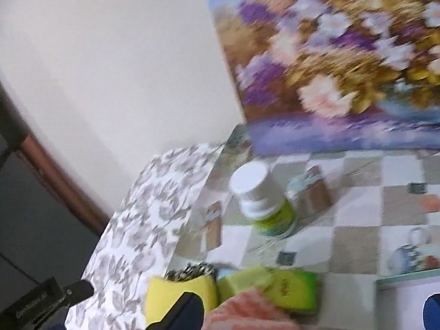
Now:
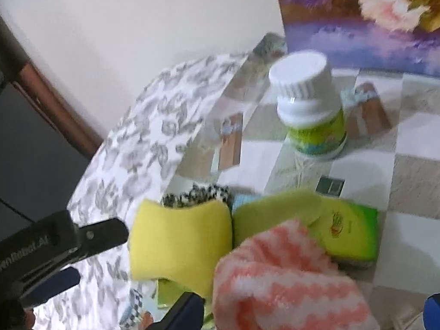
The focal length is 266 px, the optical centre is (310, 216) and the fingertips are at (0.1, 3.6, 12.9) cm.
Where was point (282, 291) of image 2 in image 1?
out of view
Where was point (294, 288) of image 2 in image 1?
[249, 328]
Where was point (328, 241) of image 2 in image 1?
[279, 299]
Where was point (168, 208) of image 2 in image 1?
[171, 282]
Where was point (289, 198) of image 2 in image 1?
[251, 272]
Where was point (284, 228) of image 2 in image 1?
[248, 292]
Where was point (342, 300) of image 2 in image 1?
out of view
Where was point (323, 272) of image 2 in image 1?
[275, 319]
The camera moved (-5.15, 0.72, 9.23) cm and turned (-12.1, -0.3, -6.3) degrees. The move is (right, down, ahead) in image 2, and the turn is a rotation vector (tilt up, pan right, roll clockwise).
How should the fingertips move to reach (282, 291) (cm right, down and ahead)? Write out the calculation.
Match in image 1: out of view, so can't triangulate
Depth by eye ≈ 11.9 cm
Right of the camera ≈ -1.3 cm
Down from the camera ≈ 3.5 cm
From the fingertips = (right, down, depth) - fingertips = (-1.3, 3.5, 11.9) - (0.1, 3.6, 12.9) = (-1.4, -0.1, -1.0) cm
Between the fingers? yes
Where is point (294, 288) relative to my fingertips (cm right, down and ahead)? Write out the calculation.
Match in image 1: (249, 328)
Lens distortion: too large to triangulate
Depth by eye ≈ 12.5 cm
Right of the camera = (x - centre x) · depth / focal length = (294 - 310) · 12.5 / 266 = -0.8 cm
Down from the camera = (y - centre y) · depth / focal length = (288 - 216) · 12.5 / 266 = 3.4 cm
From the fingertips = (right, down, depth) - fingertips = (-0.8, 3.4, 12.5) - (0.1, 3.6, 12.9) = (-0.9, -0.2, -0.4) cm
Between the fingers? yes
